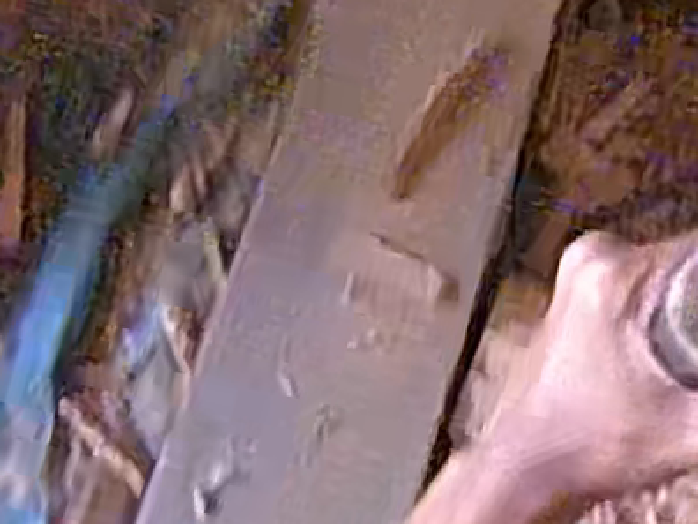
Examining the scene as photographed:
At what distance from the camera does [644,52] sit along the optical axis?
685 millimetres

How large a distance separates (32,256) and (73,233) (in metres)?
0.023

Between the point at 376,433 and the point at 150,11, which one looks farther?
the point at 150,11

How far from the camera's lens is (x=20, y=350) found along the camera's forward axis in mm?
628

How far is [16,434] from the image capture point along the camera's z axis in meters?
0.613

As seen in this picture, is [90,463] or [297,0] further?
[297,0]

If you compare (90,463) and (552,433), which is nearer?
(552,433)

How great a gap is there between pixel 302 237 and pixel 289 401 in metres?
0.076

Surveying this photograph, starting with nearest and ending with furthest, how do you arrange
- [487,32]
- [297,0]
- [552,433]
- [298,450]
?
[552,433] < [298,450] < [487,32] < [297,0]

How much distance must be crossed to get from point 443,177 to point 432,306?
0.213 feet

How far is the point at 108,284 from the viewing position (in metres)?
0.639

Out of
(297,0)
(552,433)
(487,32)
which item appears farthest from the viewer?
(297,0)

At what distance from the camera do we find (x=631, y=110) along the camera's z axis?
679mm

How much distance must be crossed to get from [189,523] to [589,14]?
347 millimetres

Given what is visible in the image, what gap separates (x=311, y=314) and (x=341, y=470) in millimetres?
72

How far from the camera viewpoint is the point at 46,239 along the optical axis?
2.119 feet

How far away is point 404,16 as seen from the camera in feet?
2.040

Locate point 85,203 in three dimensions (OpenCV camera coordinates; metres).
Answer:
(-0.137, -0.031, 0.649)

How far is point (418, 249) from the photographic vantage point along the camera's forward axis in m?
0.588

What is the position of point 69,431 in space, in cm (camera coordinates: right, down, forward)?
(-13.7, 8.3, 61.6)

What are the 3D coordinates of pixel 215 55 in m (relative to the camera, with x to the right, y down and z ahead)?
(-0.073, -0.113, 0.673)

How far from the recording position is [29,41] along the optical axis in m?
0.659

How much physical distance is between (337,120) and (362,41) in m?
0.048
